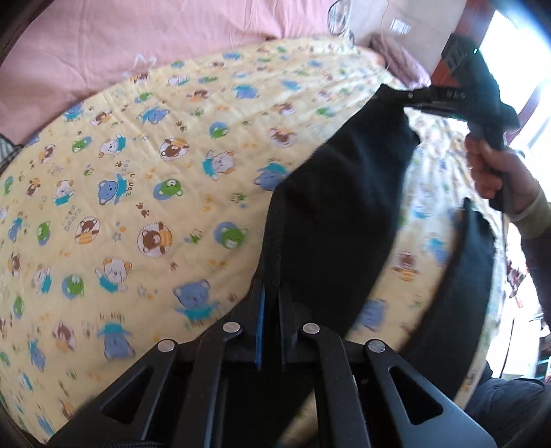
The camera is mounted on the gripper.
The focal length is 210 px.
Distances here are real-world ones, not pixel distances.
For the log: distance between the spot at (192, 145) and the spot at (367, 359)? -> 22.5cm
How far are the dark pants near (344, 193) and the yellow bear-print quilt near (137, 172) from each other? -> 19.6cm
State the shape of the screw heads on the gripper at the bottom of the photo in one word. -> Round
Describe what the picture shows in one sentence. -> A dark garment is stretched out over a yellow cloth printed with small cartoon animals, with a hand at the right holding a black gripper by one end of it and another black gripper in the foreground.
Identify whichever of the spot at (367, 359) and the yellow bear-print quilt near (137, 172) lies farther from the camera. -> the yellow bear-print quilt near (137, 172)
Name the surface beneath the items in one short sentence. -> They are on a bed-like surface covered with a pale yellow patterned cloth.
